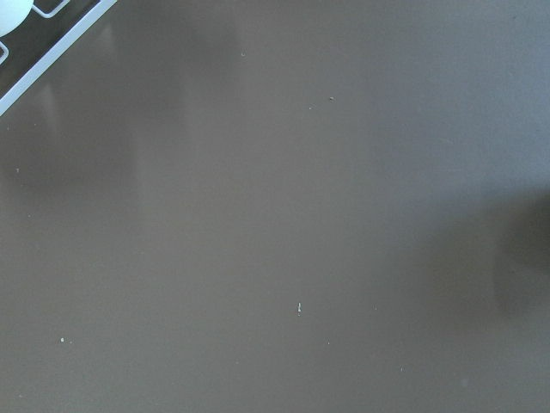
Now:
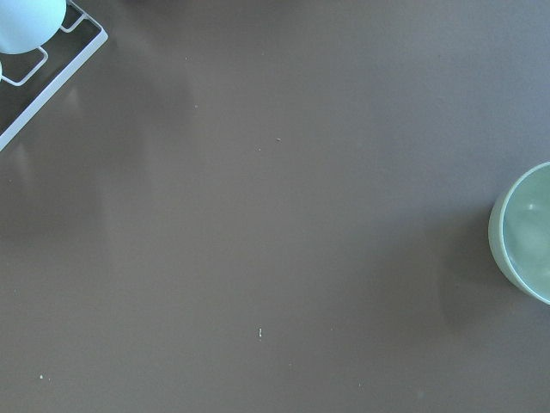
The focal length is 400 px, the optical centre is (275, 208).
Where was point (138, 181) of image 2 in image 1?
[175, 135]
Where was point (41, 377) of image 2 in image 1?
[62, 339]
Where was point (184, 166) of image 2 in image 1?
[226, 121]
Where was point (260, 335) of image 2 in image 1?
[299, 309]
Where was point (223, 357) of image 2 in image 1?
[258, 330]
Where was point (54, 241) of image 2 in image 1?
[81, 194]
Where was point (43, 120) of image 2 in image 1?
[73, 59]
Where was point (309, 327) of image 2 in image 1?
[352, 305]
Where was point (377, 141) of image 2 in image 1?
[439, 108]
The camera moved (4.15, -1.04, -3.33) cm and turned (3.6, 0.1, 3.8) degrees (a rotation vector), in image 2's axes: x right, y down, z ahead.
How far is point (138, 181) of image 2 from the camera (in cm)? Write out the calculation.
Same point in image 1: (175, 135)
Lens distortion: small
Corrected for the turn = (175, 135) rotated by (-3.6, -0.1, -3.8) degrees = (171, 167)
Shift in x = 171 - 138 = 33 px
Pixels from centre = 171 - 275 = -104 px
Depth = (focal length * move right - pixels from centre * move ahead) / shift = (400 * 4.15 - (-104) * (-3.33)) / 33 = (1660 - 346.32) / 33 = 1313.68 / 33 = 39.8 cm
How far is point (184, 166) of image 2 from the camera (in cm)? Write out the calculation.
Same point in image 1: (226, 121)
Lens distortion: small
Corrected for the turn = (226, 121) rotated by (-3.6, -0.1, -3.8) degrees = (221, 150)
Shift in x = 221 - 184 = 37 px
Pixels from centre = 221 - 275 = -54 px
Depth = (focal length * move right - pixels from centre * move ahead) / shift = (400 * 4.15 - (-54) * (-3.33)) / 37 = (1660 - 179.82) / 37 = 1480.18 / 37 = 40.0 cm
